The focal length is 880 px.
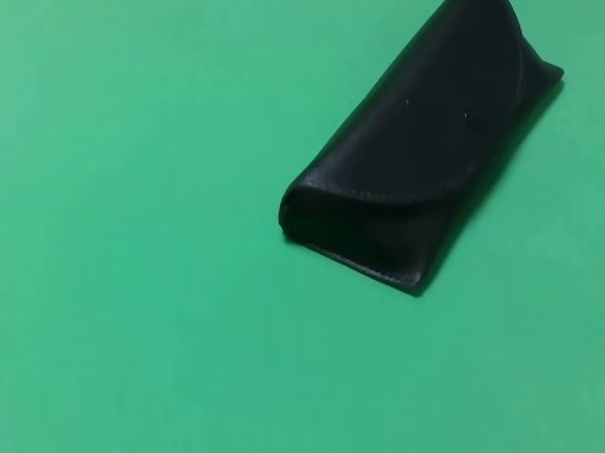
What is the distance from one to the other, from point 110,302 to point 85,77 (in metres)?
0.134

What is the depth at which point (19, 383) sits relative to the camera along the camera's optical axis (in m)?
0.358

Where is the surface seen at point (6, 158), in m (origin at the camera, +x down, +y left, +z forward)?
(-0.033, 0.142, 0.422)

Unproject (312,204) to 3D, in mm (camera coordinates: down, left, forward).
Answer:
(-9, -4, 384)

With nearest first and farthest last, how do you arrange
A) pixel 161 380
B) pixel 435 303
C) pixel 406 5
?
pixel 161 380
pixel 435 303
pixel 406 5

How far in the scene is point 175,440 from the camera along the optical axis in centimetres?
35.1

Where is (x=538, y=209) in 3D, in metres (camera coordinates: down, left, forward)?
(-0.008, -0.114, 0.437)

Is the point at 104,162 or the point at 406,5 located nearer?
the point at 104,162

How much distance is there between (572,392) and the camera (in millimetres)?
383

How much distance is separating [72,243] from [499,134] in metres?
0.206

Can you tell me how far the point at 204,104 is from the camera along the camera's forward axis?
0.453 metres

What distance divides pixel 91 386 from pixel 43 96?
16.3 centimetres

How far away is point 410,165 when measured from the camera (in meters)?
0.397

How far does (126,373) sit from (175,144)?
125mm

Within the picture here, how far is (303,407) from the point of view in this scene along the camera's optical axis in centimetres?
36.5

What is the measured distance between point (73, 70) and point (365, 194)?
17.7 centimetres

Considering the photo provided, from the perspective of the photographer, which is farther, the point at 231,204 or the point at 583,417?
the point at 231,204

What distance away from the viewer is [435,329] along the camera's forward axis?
0.393m

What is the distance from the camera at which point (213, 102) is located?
454 millimetres

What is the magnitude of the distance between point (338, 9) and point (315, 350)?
21.2cm

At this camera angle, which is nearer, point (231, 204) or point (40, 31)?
point (231, 204)

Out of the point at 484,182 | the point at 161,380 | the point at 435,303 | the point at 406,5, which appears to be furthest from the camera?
the point at 406,5

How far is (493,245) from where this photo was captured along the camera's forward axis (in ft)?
1.385
